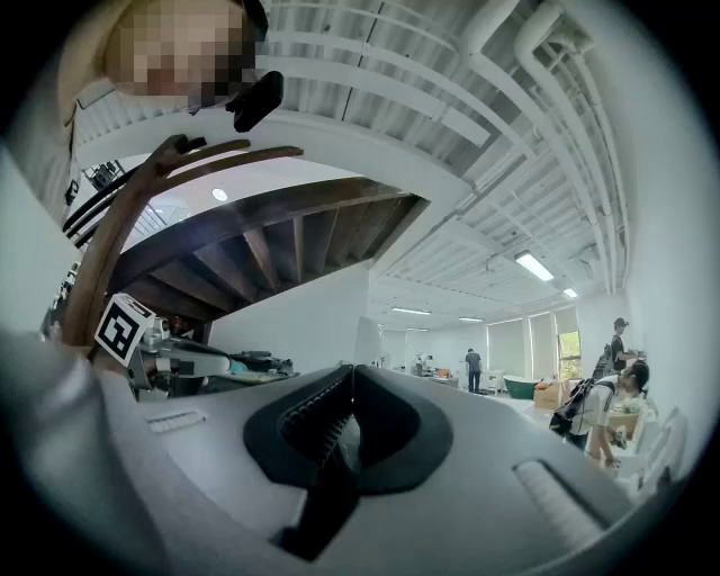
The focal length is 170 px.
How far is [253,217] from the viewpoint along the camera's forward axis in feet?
2.412

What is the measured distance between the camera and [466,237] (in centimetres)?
155.8

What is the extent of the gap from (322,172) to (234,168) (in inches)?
21.11

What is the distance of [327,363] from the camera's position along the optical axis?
1817 millimetres

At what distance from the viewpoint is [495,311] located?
3.916 meters

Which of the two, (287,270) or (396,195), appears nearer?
(396,195)

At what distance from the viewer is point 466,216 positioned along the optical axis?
4.997ft

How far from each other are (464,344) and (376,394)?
550.0 centimetres

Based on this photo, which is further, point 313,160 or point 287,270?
point 287,270

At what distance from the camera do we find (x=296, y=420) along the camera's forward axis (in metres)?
0.054

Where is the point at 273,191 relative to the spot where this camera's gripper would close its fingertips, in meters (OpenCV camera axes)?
(-0.442, -0.545, 0.701)

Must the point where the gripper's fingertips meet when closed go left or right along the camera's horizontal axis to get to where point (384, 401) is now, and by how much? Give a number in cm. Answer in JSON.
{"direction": "right", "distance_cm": 2.1}

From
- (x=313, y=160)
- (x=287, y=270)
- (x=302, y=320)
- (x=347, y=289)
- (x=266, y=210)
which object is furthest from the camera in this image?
(x=347, y=289)

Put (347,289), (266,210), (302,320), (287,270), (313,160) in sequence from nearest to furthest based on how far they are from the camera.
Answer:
(266,210) < (313,160) < (287,270) < (302,320) < (347,289)

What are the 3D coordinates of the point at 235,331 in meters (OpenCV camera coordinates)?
(-1.320, 0.535, 1.590)

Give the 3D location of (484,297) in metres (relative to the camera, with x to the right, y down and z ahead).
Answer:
(3.023, 0.362, 3.478)

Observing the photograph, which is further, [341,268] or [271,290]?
[341,268]

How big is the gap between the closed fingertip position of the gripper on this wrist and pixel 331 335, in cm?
192.1

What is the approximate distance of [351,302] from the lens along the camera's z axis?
83.08 inches

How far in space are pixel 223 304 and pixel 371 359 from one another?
1837mm

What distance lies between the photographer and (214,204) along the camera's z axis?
687 millimetres

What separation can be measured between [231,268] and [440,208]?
1.654 m

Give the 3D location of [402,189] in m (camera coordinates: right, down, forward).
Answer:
(0.319, -0.653, 1.089)

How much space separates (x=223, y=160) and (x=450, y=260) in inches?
107.43

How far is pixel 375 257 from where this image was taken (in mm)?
2252

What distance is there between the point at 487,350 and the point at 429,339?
187.1 cm

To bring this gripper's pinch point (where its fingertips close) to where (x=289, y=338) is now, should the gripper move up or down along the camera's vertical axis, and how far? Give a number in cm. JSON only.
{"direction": "down", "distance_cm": 56.2}
